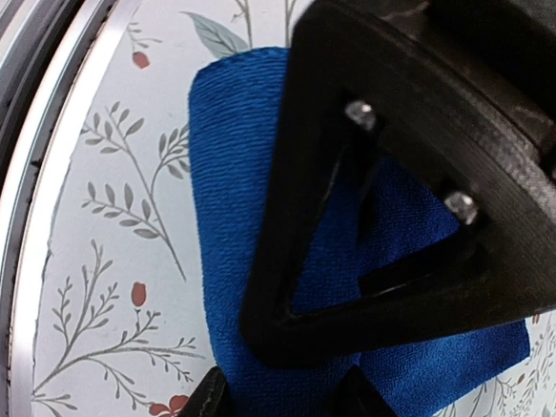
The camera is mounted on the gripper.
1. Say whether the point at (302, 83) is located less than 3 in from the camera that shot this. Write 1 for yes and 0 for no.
1
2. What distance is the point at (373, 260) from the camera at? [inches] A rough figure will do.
~4 in
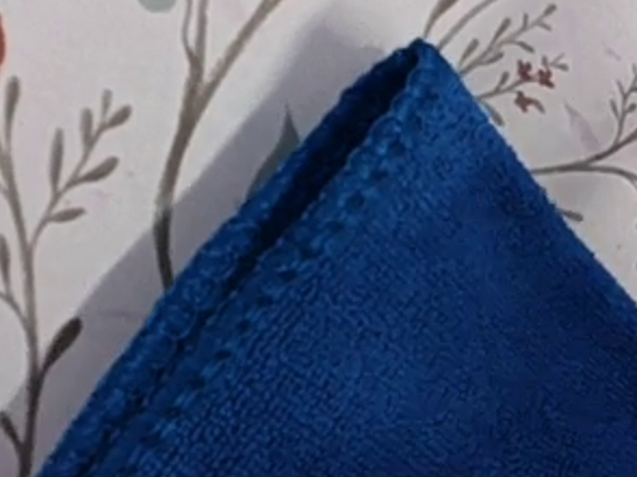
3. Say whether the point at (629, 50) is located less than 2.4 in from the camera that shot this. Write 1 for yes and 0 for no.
0
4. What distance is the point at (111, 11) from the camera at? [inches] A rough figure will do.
~4 in
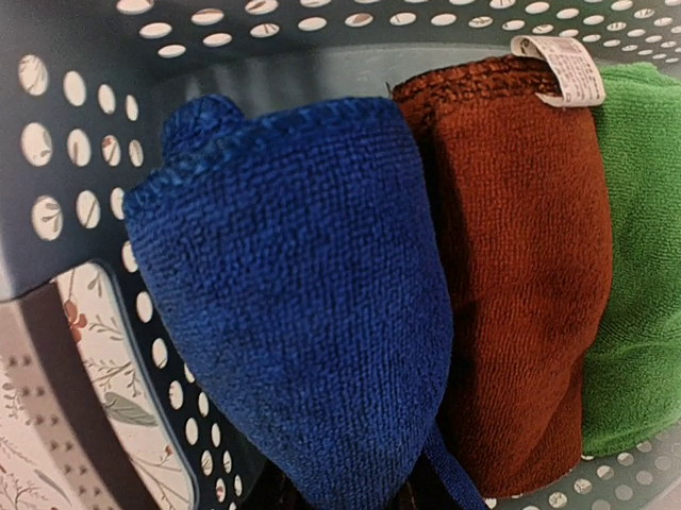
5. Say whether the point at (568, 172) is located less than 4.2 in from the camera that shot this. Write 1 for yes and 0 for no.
1
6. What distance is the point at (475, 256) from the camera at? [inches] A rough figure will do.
~3 in
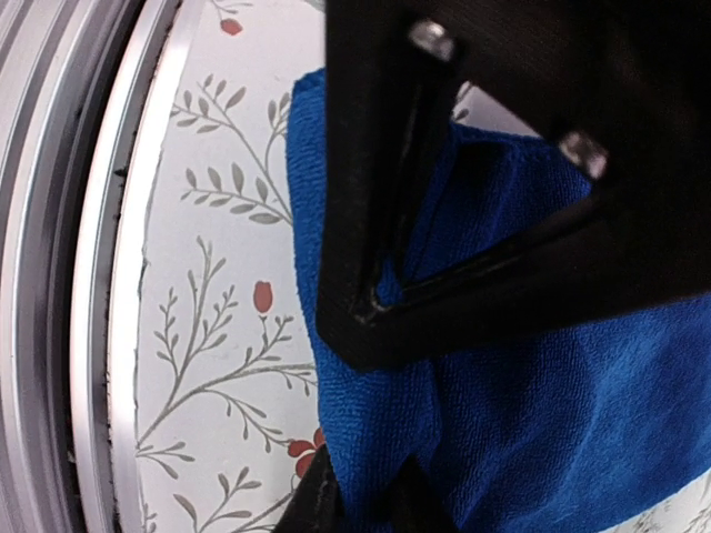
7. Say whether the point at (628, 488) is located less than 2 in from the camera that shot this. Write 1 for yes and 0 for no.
0
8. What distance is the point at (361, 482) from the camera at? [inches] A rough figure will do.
~3 in
